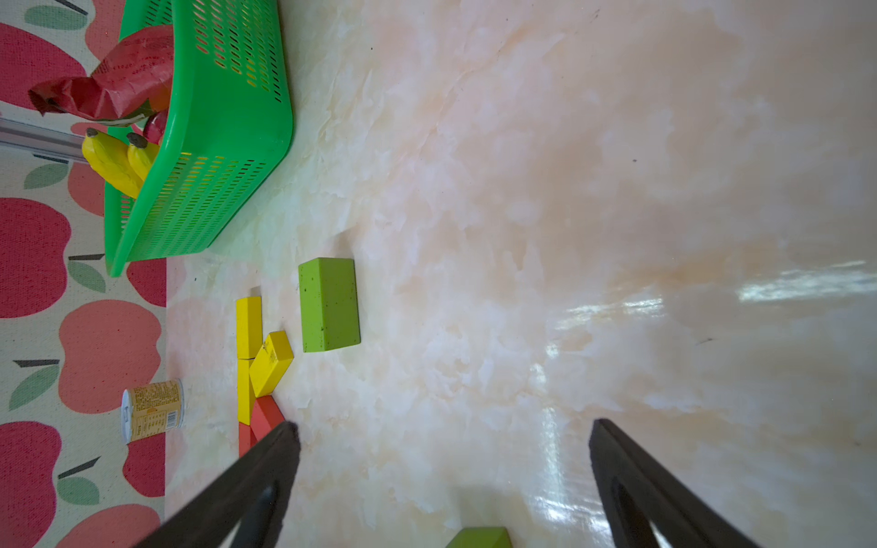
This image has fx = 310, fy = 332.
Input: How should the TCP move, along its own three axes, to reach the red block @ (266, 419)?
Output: 164 millimeters to the left, 162 millimeters down and 134 millimeters forward
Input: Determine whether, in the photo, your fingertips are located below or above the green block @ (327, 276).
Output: Below
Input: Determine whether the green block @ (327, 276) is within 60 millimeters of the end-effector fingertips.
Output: No
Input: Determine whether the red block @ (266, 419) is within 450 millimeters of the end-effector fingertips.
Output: Yes
